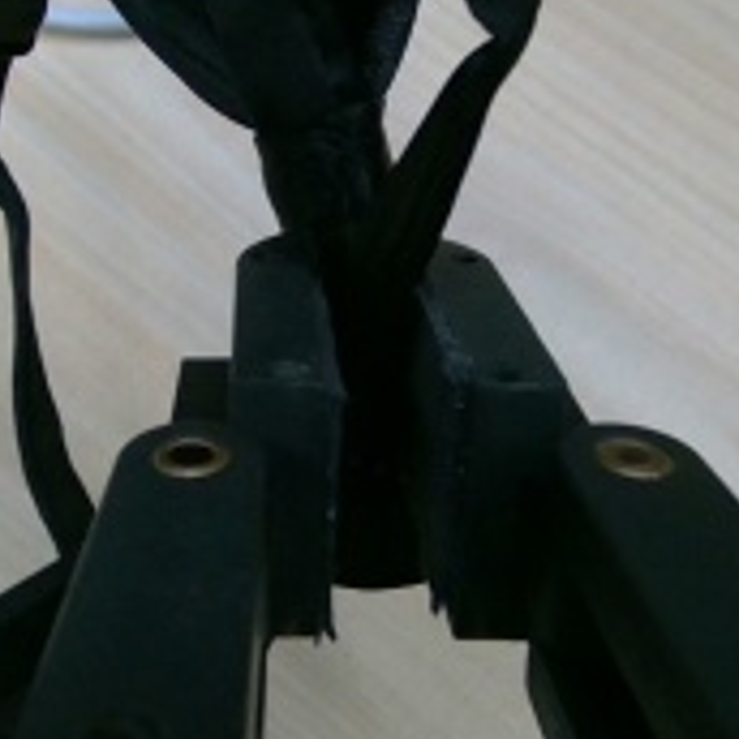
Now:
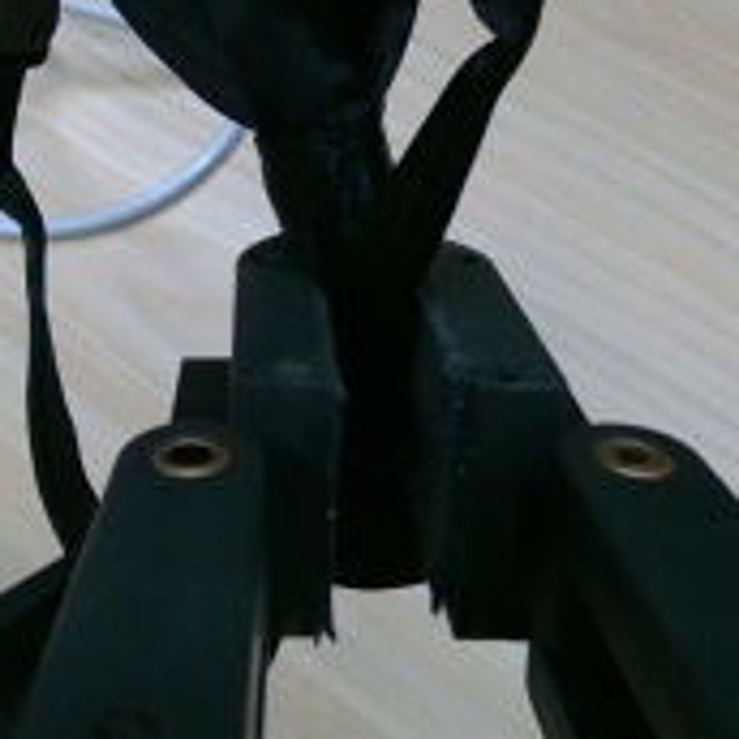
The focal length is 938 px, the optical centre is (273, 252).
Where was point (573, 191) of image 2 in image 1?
[679, 26]
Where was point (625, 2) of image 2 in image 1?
out of view
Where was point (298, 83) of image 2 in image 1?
on the gripper
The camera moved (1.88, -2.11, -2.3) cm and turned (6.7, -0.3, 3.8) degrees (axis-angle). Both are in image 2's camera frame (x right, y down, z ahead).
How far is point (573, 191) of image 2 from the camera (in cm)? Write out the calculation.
In image 1: (679, 26)
Lens distortion: small
With the camera's turn undone = (679, 26) rotated by (-6.7, 0.3, -3.8) degrees = (664, 113)
Parallax in x = 664 − 573 = 91 px
Pixels from centre = 664 − 273 = 391 px
Depth = (focal length × move right − pixels from centre × move ahead) ÷ parallax = (938 × 1.88 − 391 × (-2.3)) ÷ 91 = (1763.44 − (-899.3)) ÷ 91 = 2662.74 ÷ 91 = 29.3 cm
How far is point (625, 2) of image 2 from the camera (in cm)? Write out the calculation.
In image 1: out of view, so can't triangulate
Depth ≈ 32.1 cm
